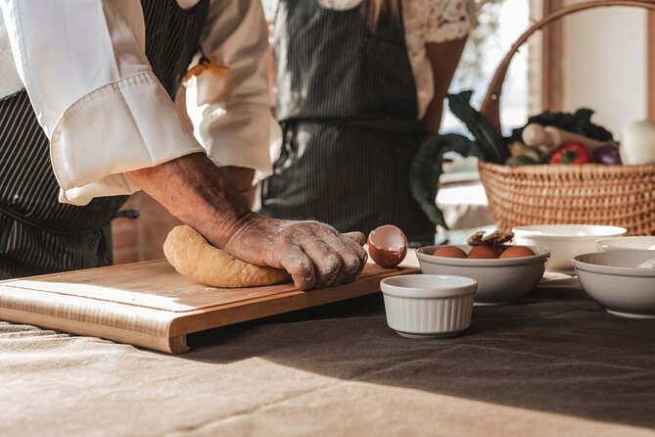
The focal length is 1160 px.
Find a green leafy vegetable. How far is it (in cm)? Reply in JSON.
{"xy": [569, 124], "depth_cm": 206.8}
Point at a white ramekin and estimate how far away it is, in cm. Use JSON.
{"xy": [428, 304], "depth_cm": 111.2}
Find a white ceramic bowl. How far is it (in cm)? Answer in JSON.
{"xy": [491, 272], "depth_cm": 124.3}
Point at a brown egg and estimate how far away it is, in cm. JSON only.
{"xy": [387, 246], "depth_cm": 137.4}
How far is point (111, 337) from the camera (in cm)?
114.1
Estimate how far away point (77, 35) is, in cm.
119.4
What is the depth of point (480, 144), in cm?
193.8
